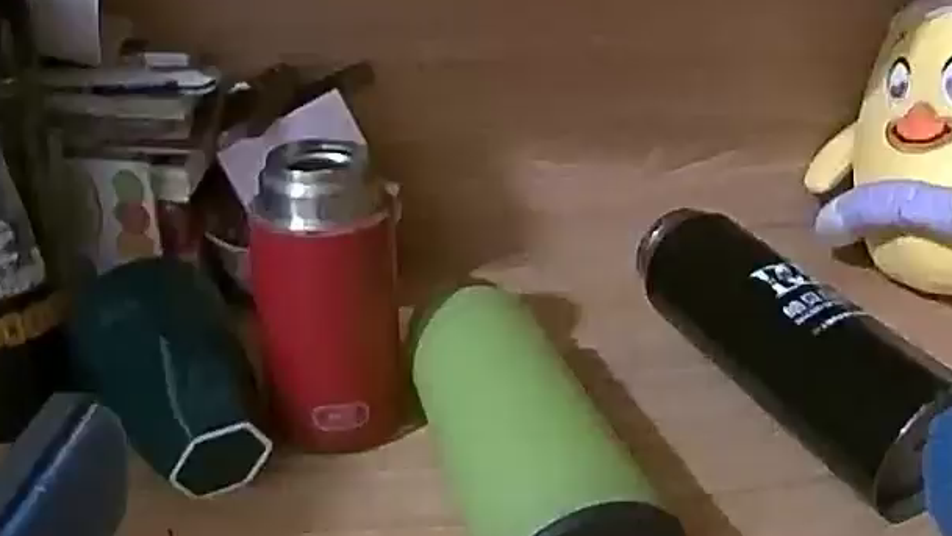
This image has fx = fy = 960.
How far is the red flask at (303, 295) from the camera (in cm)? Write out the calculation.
Real span ≈ 6.0 cm
Opposite edges: (252, 298), (397, 291)
Span in the image = √((397 − 252)² + (298 − 291)²) = 145 px
Depth = focal length × real span ÷ span in the image = 960 × 6.0 ÷ 145 = 39.7 cm
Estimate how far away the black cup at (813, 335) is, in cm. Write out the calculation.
Real span ≈ 6.1 cm
Opposite edges: (755, 404), (846, 298)
Span in the image = √((846 − 755)² + (404 − 298)²) = 140 px
Depth = focal length × real span ÷ span in the image = 960 × 6.1 ÷ 140 = 41.8 cm
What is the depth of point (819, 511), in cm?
36.1
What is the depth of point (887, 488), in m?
0.338
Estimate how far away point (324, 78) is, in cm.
50.2
